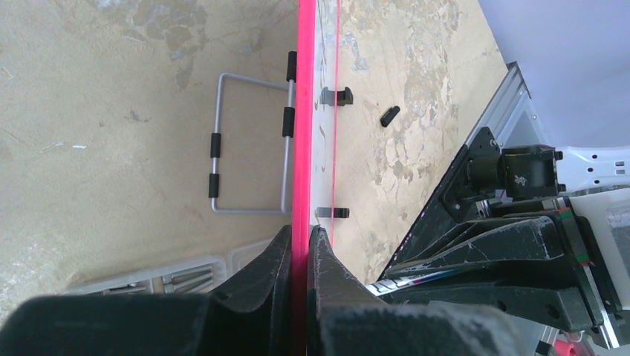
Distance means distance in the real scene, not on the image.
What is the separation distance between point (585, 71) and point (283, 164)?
0.65 metres

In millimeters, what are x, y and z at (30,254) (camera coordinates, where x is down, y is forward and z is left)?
(61, 262, 240)

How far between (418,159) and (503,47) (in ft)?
1.24

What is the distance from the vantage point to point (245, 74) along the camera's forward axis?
36.5 centimetres

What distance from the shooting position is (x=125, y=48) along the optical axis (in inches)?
11.79

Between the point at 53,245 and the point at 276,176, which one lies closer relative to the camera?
the point at 53,245

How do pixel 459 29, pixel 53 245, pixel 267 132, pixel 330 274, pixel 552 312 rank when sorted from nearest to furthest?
1. pixel 330 274
2. pixel 552 312
3. pixel 53 245
4. pixel 267 132
5. pixel 459 29

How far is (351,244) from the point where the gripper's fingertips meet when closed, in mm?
310

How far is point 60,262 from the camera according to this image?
27.2cm

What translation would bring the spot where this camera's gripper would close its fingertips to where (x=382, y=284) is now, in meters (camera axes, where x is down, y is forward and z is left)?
(0.056, 0.100, -0.056)

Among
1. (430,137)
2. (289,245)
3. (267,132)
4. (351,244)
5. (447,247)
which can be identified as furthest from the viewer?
(430,137)

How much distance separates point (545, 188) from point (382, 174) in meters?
0.23

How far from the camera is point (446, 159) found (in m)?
0.57

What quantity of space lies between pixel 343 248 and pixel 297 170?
347 mm

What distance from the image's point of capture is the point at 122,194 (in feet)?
0.98

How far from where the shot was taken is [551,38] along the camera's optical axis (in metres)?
0.62

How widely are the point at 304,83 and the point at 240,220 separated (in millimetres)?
275

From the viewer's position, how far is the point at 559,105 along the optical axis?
27.80 inches

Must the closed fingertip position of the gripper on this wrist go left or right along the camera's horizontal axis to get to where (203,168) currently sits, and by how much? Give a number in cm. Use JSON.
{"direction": "left", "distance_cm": 11.6}

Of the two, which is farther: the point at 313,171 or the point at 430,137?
the point at 430,137

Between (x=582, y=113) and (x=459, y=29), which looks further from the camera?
(x=582, y=113)

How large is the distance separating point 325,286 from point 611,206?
16.0cm

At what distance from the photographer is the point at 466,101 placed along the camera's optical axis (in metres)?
0.60

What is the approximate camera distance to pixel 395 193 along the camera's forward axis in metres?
0.50

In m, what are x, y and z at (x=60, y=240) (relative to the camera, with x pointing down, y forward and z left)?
(0.052, 0.272, 0.224)

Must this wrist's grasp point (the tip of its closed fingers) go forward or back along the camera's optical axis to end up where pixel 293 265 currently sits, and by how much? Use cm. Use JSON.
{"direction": "back", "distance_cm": 4.4}

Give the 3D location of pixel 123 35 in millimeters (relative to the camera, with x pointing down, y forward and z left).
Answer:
(-137, 299, 186)
